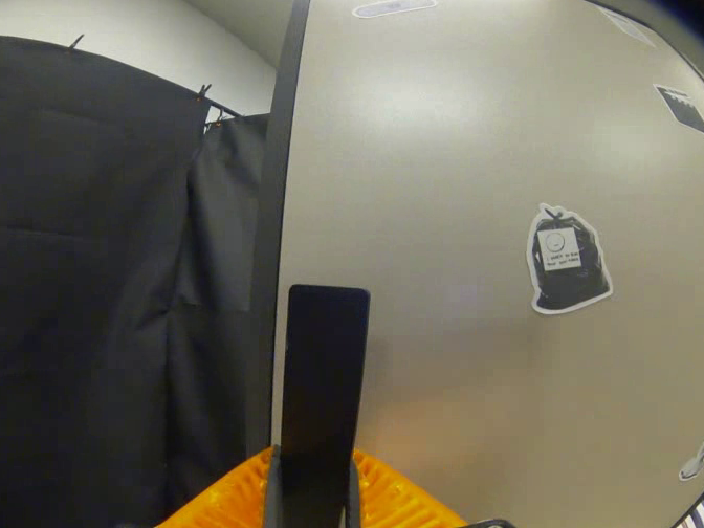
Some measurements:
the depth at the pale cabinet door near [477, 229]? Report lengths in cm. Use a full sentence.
Along the camera's viewing axis, the pale cabinet door near [477, 229] is 15 centimetres out.
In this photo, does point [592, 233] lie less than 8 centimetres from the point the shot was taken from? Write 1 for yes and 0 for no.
0
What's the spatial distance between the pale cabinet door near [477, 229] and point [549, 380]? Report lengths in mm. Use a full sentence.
The direct distance between the pale cabinet door near [477, 229] and point [549, 380] works out to 87 millimetres.
